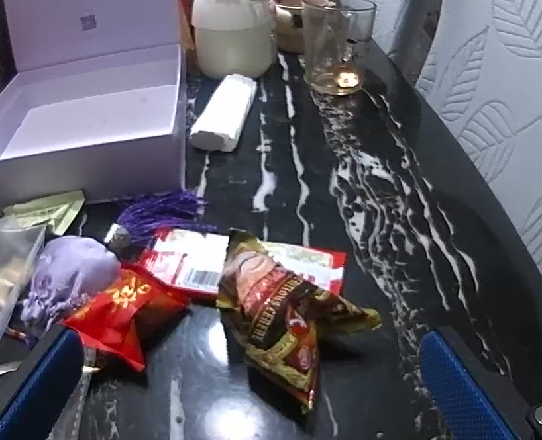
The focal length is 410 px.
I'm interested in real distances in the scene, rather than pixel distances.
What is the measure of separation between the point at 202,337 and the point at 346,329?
0.288 feet

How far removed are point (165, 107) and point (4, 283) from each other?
11.01 inches

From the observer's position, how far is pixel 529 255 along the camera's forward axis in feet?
0.937

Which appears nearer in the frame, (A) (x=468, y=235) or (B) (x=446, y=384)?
(B) (x=446, y=384)

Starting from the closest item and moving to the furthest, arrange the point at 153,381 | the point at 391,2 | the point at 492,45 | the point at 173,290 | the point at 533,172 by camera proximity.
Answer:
the point at 153,381 → the point at 173,290 → the point at 533,172 → the point at 492,45 → the point at 391,2

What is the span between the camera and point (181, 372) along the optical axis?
0.223 meters

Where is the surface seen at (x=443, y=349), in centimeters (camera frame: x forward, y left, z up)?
(10.0, -4.7, -3.5)

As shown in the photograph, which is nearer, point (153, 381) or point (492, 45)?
point (153, 381)

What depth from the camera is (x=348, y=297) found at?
263 millimetres

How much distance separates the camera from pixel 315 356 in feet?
0.654

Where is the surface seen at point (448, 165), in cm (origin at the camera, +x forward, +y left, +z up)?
(37.1, -17.4, 5.3)

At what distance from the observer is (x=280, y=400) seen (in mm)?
212

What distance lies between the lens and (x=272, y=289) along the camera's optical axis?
20.7 cm

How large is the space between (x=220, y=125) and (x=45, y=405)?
33.1 cm

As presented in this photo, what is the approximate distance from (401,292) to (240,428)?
138mm

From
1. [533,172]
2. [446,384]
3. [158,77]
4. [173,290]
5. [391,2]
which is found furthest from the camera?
[391,2]

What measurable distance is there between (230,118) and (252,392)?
267mm

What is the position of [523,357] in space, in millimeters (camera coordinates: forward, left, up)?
(221, -167, -91)

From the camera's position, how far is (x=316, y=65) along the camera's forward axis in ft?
1.497

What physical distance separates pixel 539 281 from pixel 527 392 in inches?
3.89

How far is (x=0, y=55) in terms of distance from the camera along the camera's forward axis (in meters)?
0.428

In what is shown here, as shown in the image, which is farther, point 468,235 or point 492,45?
point 492,45

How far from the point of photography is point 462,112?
1.489 ft
